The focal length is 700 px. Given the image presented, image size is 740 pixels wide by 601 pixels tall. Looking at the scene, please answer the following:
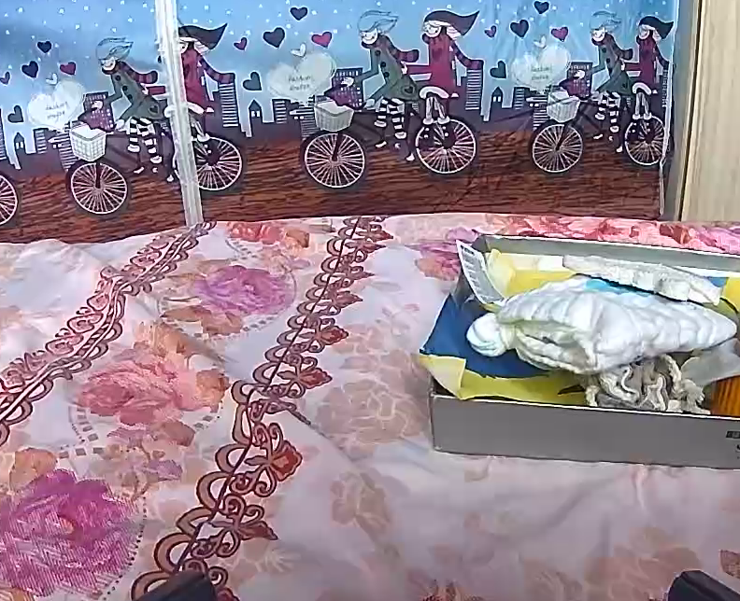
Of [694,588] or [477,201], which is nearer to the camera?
[694,588]

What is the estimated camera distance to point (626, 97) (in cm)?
105.7

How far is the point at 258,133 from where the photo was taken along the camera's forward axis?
100.3cm

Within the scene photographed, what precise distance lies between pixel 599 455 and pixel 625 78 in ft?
2.93

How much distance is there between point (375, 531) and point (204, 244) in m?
0.39

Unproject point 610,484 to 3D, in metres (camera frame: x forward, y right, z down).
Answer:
(0.313, 0.115, 0.087)

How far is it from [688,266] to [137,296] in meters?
0.43

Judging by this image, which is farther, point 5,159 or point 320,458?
point 5,159

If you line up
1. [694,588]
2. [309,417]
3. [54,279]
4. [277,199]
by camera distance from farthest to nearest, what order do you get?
[277,199] → [54,279] → [309,417] → [694,588]

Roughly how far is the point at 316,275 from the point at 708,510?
349 millimetres

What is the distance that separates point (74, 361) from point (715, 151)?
1.08 m

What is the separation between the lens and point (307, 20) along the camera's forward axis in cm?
93.3

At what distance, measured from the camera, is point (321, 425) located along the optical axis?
366mm

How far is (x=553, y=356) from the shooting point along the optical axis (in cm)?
34.3

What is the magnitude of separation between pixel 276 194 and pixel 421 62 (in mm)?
292

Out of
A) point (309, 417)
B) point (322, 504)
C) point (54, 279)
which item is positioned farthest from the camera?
point (54, 279)

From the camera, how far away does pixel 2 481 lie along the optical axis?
1.034ft

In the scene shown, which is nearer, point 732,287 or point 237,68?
point 732,287

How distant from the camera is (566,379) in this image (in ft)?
1.28

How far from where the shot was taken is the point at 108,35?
905mm

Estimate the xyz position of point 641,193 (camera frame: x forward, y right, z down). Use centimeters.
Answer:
(113.8, 46.2, -19.6)

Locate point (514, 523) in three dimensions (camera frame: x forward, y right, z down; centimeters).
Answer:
(29.6, 6.4, 9.9)

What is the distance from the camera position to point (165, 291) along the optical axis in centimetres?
53.3
